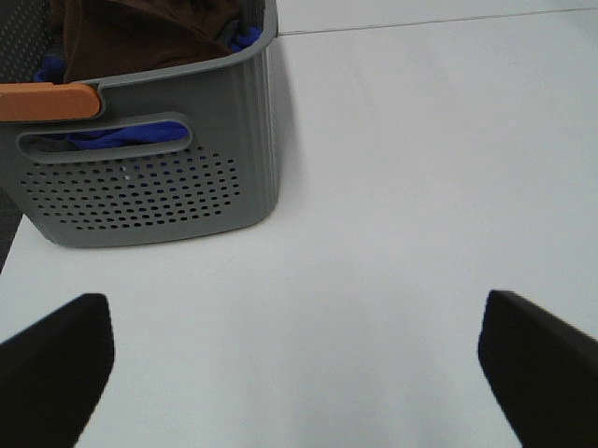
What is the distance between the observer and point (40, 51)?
51.4 centimetres

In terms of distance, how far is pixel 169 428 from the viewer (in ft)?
1.121

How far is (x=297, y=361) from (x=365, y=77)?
39.8cm

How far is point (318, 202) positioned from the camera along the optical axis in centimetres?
48.0

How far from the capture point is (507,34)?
0.669 metres

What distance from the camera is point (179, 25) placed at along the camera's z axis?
476 mm

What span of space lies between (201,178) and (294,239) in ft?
0.378

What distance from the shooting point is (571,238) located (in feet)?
1.423

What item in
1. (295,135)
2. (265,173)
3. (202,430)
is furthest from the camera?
(295,135)

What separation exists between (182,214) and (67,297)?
12.7cm

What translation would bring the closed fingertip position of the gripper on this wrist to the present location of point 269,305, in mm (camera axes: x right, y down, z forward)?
(-24, 58, 283)

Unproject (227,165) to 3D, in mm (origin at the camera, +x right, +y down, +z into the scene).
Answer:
(-58, -32, 381)

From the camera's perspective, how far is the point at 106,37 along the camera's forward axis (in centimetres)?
49.1

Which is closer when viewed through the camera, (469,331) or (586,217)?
(469,331)

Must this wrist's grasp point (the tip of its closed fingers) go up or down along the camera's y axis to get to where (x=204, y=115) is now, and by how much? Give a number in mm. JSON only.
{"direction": "up", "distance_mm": 96}

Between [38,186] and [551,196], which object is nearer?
[38,186]

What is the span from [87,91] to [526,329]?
0.283 m

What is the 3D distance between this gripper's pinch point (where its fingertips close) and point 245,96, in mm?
244

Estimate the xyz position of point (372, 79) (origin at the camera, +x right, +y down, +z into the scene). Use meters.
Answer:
(0.100, -0.165, 0.614)

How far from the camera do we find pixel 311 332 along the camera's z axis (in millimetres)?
386

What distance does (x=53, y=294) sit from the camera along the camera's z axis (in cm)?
42.1

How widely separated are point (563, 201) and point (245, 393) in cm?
35.6

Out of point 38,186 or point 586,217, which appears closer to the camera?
point 38,186

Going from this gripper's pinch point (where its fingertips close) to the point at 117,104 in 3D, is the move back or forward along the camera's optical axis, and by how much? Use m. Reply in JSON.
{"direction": "forward", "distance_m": 0.190}

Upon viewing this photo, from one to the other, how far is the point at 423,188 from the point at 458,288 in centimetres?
12.1

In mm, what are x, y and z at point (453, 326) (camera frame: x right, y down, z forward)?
(129, 101, 384)

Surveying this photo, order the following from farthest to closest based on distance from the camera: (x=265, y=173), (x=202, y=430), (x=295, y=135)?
1. (x=295, y=135)
2. (x=265, y=173)
3. (x=202, y=430)
